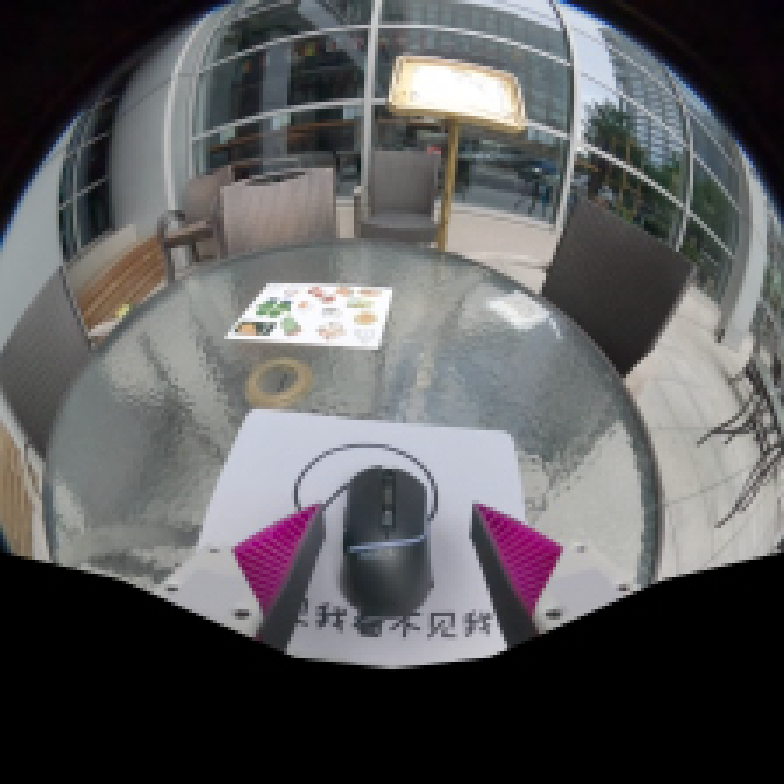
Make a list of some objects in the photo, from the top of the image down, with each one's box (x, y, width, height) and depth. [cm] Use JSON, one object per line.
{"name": "gray wicker chair", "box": [354, 150, 87, 92], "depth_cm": 197.0}
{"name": "gray wicker chair", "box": [158, 164, 76, 120], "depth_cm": 198.5}
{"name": "gray wicker chair", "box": [214, 168, 122, 91], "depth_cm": 106.0}
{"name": "gray wicker chair", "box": [542, 196, 154, 182], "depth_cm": 76.2}
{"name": "white sticker sheet", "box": [228, 284, 164, 66], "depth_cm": 40.9}
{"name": "white mouse pad", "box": [200, 410, 325, 255], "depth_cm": 23.2}
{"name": "black computer mouse", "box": [340, 469, 94, 151], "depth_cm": 17.3}

